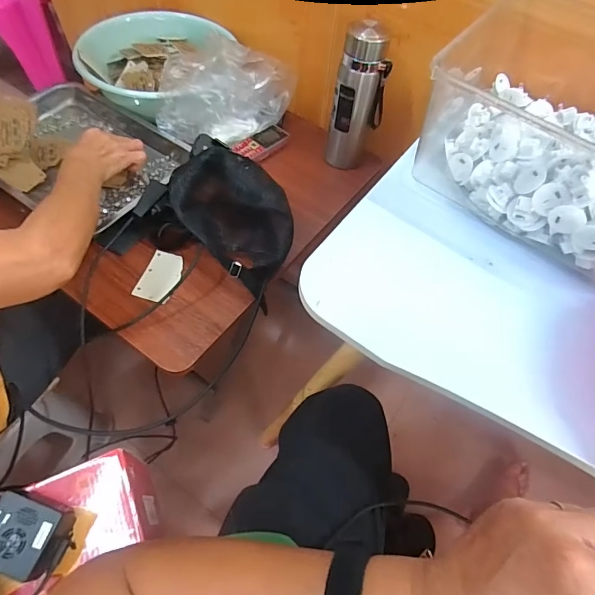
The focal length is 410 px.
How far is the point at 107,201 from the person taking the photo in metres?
0.674

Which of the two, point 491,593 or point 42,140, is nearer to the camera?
point 491,593

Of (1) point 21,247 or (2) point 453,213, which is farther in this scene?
(2) point 453,213

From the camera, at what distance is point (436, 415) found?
105.2cm

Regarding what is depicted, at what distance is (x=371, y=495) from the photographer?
0.507 metres

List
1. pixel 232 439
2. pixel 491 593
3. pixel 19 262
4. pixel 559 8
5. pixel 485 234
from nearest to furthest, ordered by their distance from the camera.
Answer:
pixel 491 593
pixel 19 262
pixel 485 234
pixel 559 8
pixel 232 439

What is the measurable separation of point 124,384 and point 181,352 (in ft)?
2.160

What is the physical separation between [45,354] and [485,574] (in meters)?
0.686

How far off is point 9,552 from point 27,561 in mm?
23

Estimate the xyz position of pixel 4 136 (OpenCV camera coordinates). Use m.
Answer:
(-0.475, -0.261, 0.667)

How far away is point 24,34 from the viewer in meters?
1.375

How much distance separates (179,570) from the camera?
0.820 feet

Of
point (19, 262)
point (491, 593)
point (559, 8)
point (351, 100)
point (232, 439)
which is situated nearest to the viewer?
point (491, 593)

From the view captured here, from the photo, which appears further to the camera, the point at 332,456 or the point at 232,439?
the point at 232,439

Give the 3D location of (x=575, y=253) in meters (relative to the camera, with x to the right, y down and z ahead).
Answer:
(0.294, -0.047, 0.435)

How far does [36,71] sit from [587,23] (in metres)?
1.637

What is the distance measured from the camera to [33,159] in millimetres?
711

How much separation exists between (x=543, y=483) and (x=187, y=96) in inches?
43.40

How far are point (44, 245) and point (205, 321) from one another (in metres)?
0.217

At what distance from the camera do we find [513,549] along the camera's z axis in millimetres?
206

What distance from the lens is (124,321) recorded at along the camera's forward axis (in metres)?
0.580

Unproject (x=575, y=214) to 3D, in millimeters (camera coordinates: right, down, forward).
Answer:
(270, -81, 399)

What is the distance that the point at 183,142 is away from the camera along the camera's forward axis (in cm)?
76.1
